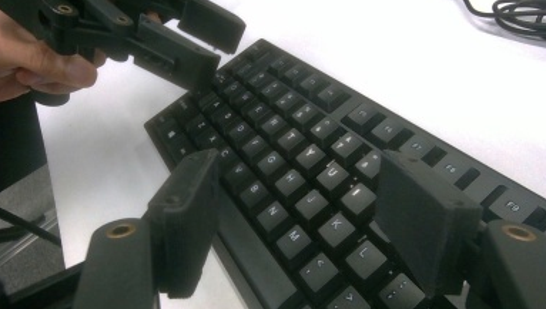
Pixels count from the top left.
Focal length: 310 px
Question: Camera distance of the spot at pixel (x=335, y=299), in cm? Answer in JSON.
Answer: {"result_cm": 13.0}

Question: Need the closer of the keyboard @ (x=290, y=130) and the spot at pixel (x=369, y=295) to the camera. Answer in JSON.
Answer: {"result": "spot at pixel (x=369, y=295)"}

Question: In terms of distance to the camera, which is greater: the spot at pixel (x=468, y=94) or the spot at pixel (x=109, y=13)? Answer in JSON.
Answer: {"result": "spot at pixel (x=468, y=94)"}

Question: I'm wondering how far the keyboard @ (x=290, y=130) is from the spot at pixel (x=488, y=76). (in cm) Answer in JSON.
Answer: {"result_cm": 13.6}

